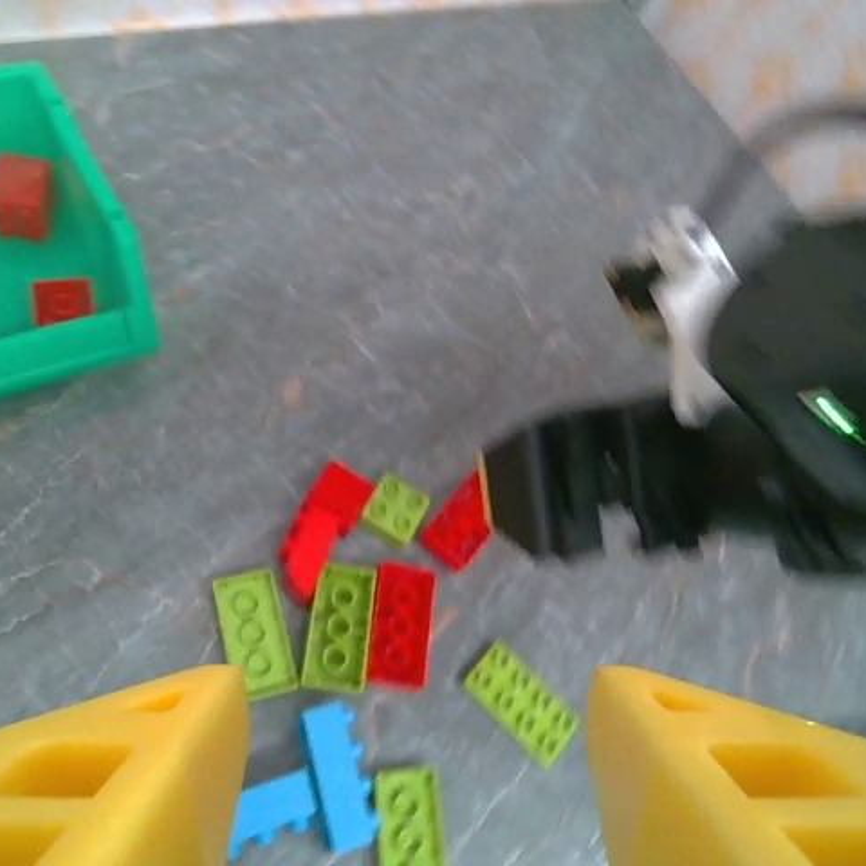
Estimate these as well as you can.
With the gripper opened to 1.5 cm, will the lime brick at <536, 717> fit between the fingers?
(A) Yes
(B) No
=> (B)
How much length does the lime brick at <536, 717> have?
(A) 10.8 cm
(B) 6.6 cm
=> (B)
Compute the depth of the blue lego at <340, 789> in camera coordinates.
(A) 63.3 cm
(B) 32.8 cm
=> (B)
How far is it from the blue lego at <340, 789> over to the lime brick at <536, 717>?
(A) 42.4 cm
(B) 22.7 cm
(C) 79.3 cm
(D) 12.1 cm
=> (D)
